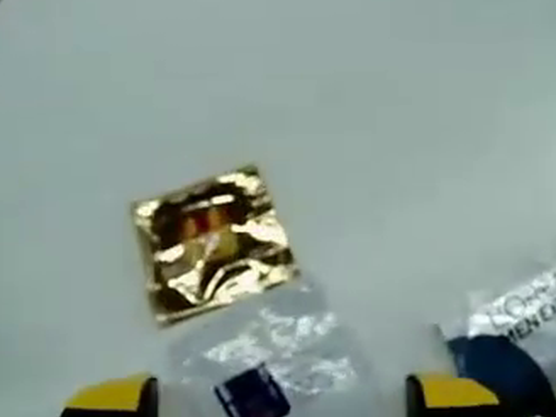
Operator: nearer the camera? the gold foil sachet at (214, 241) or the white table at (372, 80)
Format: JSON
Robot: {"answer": "gold foil sachet"}
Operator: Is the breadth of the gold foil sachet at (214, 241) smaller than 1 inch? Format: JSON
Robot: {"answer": false}
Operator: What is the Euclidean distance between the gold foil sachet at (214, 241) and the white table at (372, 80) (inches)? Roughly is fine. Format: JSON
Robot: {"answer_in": 6}
